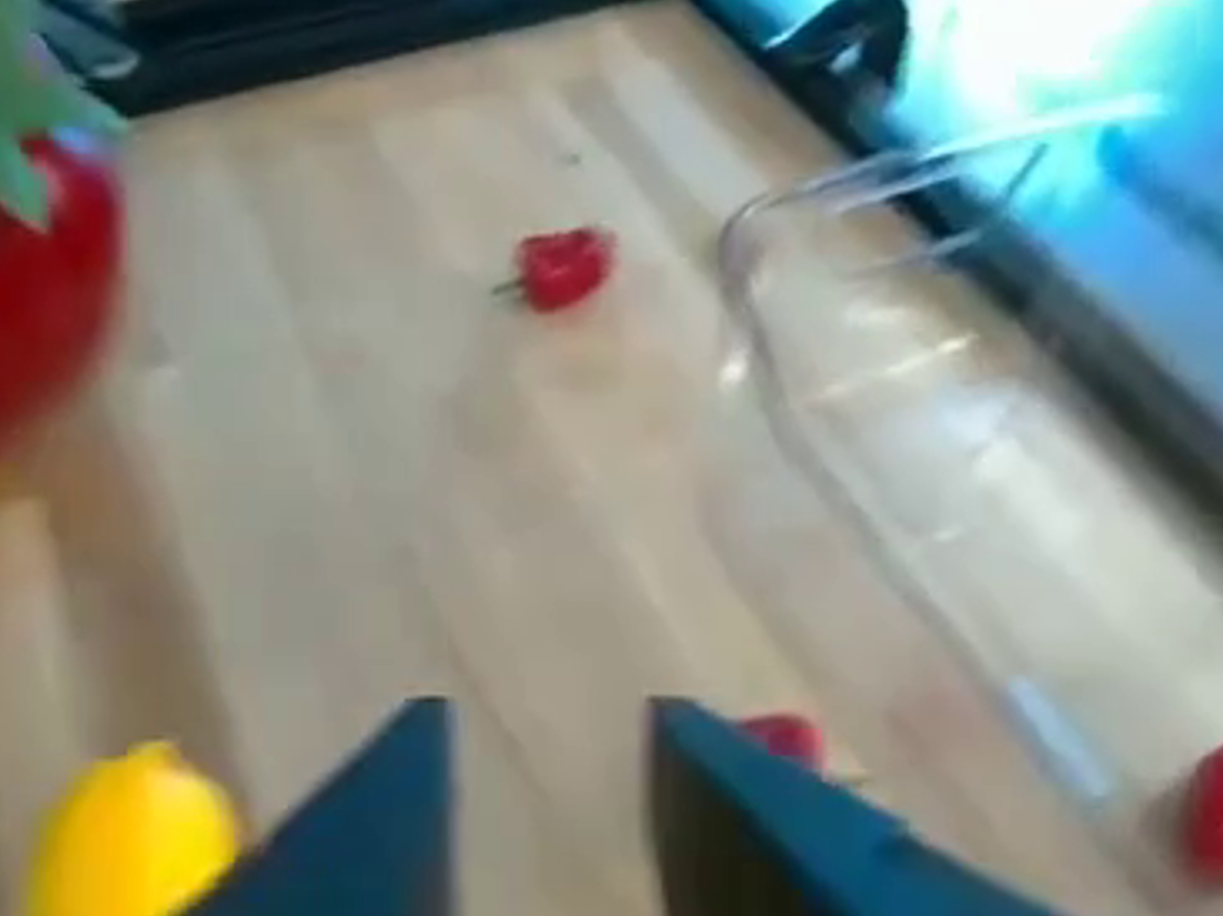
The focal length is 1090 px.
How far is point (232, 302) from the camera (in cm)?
43.8
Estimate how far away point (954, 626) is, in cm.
33.7
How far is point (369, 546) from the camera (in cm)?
36.3
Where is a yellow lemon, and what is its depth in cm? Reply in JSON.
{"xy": [138, 844], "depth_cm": 25.8}
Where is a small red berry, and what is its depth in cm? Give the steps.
Location: (563, 259)
Edges: (516, 269), (609, 269)
Size in the image = 609 - 516 = 93 px
True size ≈ 3.6 cm
Distance = focal length × true size / size in the image = 1090 × 3.6 / 93 = 42.2 cm
